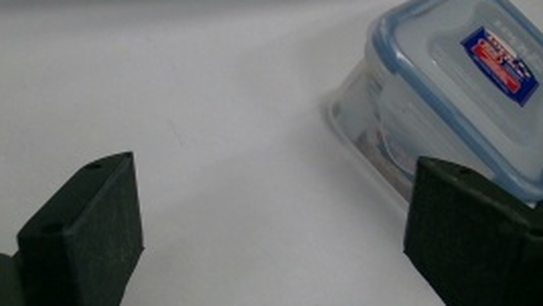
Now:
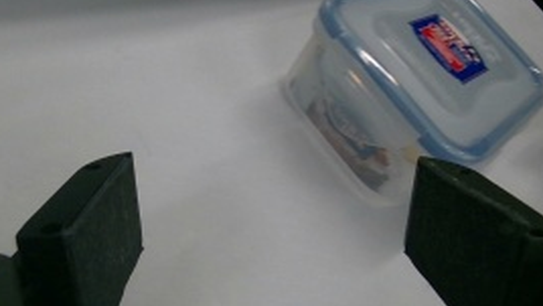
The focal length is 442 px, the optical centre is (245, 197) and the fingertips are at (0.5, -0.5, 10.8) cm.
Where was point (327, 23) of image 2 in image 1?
[383, 53]
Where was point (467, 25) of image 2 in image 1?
[510, 34]
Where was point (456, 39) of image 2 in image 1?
[505, 54]
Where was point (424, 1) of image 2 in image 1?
[468, 12]
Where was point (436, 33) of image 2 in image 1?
[487, 50]
